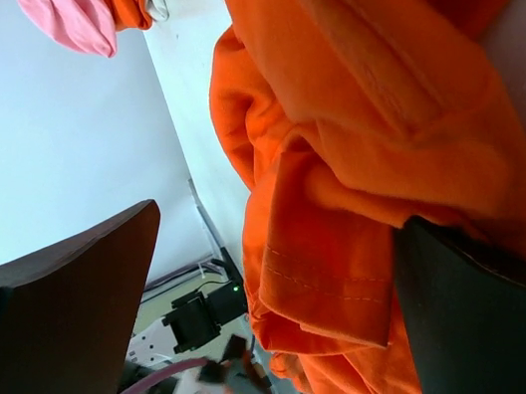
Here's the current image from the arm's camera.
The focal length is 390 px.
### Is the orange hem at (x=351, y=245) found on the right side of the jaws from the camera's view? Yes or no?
Yes.

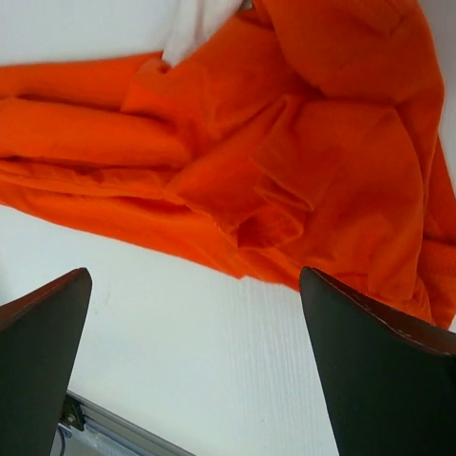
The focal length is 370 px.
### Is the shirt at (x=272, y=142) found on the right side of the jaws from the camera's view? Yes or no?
Yes.

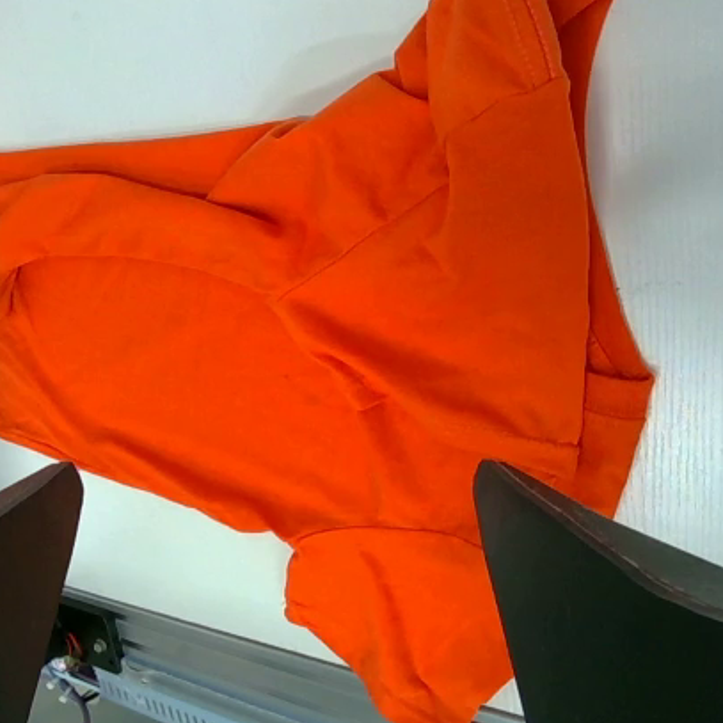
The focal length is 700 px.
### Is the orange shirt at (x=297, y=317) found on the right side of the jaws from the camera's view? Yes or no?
Yes.

